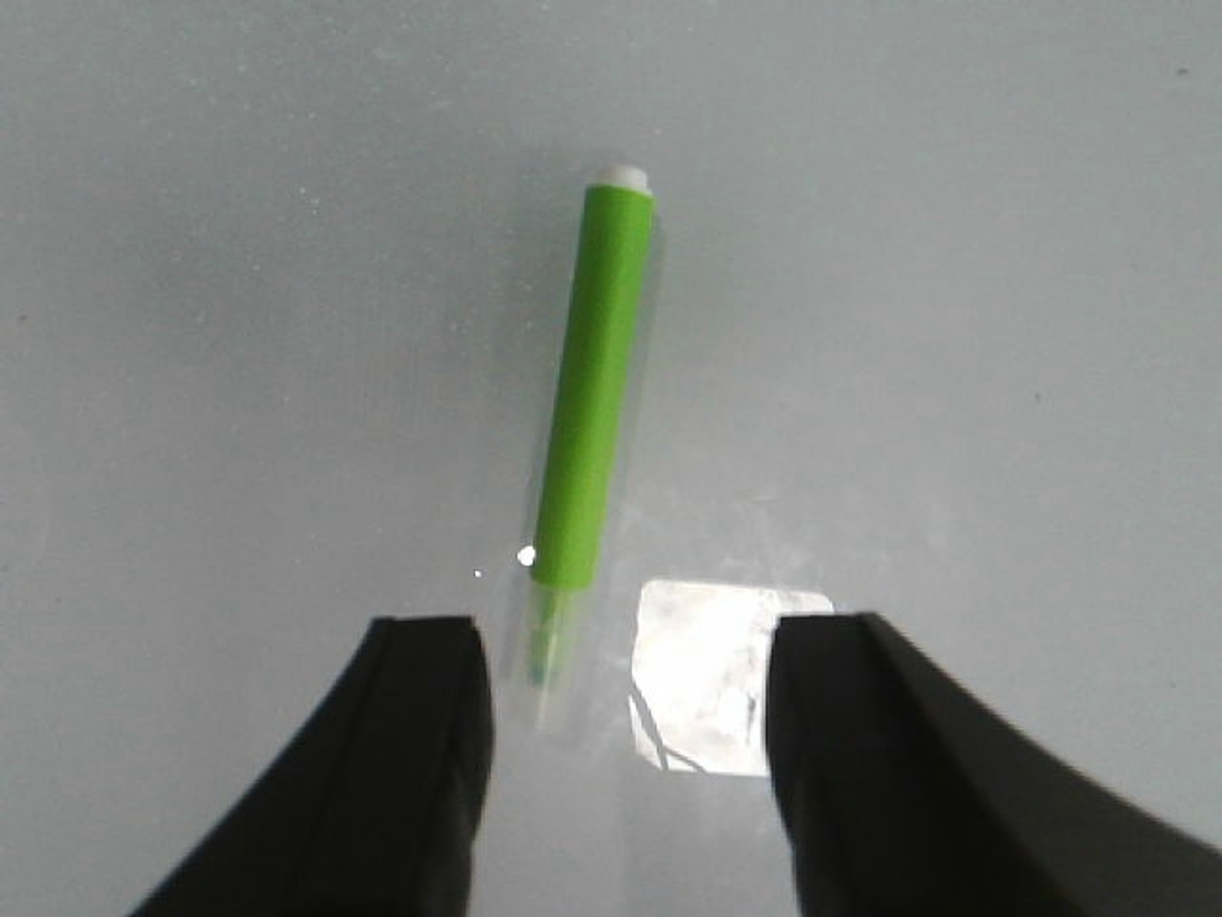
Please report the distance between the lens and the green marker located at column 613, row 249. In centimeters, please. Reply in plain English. The green marker located at column 613, row 249 lies at roughly 21.4 cm from the camera.
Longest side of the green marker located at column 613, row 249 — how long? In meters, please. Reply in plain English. The actual length of the green marker located at column 613, row 249 is close to 0.138 m.
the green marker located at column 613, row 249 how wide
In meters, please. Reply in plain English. Measured across, the green marker located at column 613, row 249 comes to 0.015 m.
